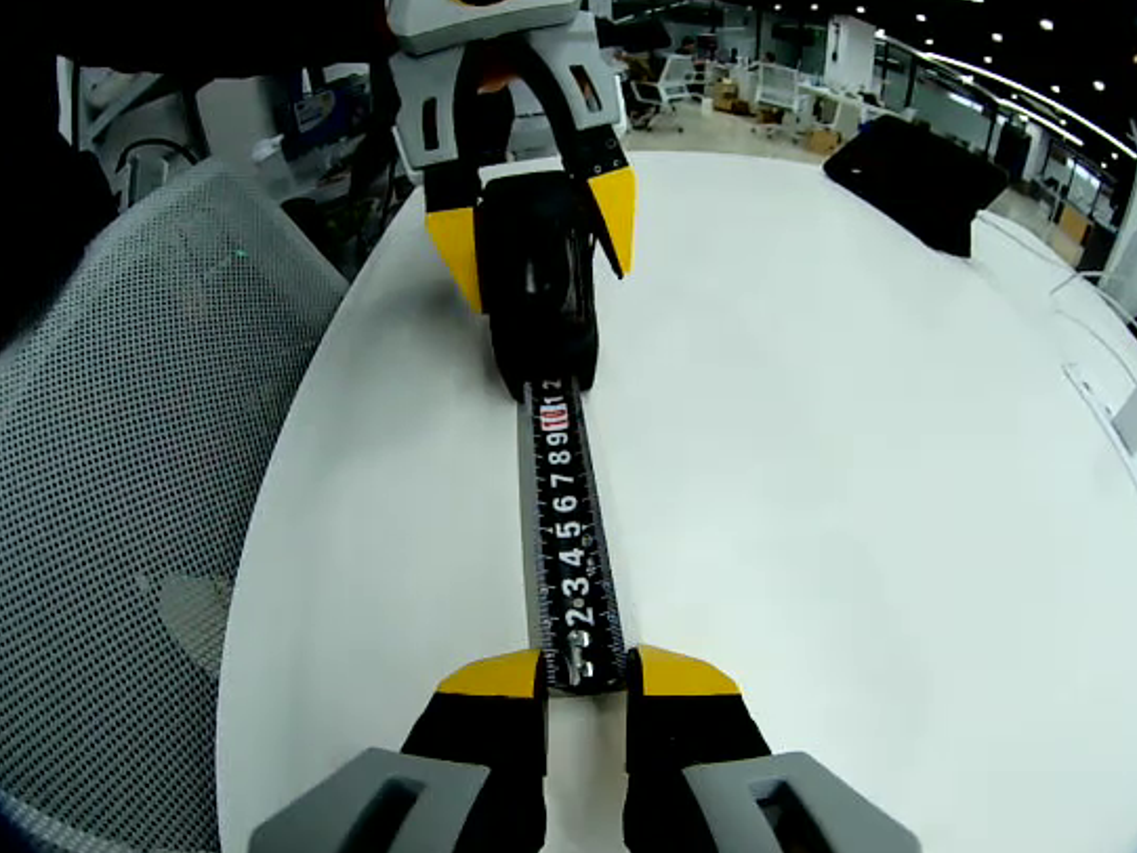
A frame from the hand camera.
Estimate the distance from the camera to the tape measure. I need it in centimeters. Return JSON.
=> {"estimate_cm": 11.7}
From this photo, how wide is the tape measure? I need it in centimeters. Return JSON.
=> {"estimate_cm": 2.3}
